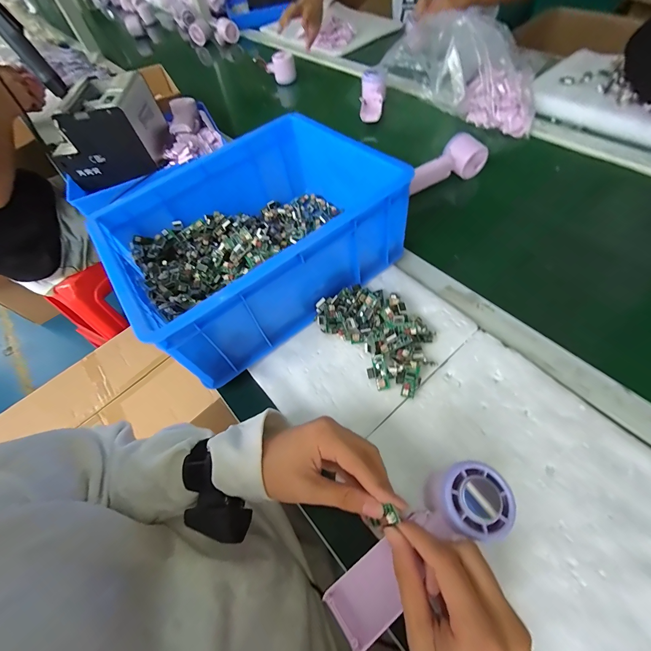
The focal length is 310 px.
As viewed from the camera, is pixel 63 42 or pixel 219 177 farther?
pixel 63 42

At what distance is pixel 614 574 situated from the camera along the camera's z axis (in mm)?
252

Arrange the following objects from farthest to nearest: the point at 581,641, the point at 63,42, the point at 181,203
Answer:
1. the point at 63,42
2. the point at 181,203
3. the point at 581,641

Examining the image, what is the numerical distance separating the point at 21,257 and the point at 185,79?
105.8 cm

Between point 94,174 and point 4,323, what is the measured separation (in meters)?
1.340

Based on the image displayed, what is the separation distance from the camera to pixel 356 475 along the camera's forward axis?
0.840 feet

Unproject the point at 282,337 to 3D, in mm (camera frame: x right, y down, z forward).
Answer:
(-56, 16, 393)

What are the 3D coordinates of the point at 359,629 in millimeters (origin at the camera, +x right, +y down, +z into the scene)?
(26, 227, 228)

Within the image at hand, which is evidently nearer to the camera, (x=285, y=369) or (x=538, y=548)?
(x=538, y=548)

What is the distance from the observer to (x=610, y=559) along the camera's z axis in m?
0.257

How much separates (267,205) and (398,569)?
508 mm

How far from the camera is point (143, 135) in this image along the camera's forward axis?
1.824ft

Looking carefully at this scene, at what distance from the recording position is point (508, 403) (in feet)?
1.082

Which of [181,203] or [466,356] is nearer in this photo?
[466,356]

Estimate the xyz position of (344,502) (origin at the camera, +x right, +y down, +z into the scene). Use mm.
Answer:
(16, 148, 256)

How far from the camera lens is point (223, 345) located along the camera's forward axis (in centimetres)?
33.7

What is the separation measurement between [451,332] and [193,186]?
1.343 ft

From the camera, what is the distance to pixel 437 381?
13.85 inches

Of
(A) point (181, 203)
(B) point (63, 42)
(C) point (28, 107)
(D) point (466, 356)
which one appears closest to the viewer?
(D) point (466, 356)

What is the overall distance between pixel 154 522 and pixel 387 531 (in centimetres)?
25.3

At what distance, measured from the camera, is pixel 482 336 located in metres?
0.374

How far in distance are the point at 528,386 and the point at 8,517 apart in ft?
1.483

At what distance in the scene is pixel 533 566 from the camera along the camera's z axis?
26.2cm
